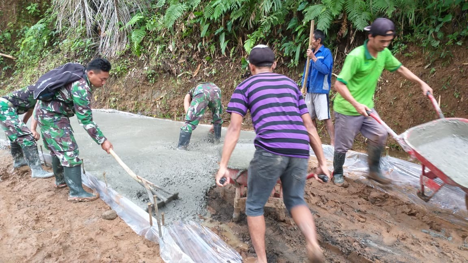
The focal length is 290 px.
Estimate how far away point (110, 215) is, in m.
2.56
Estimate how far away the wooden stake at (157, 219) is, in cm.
212.7
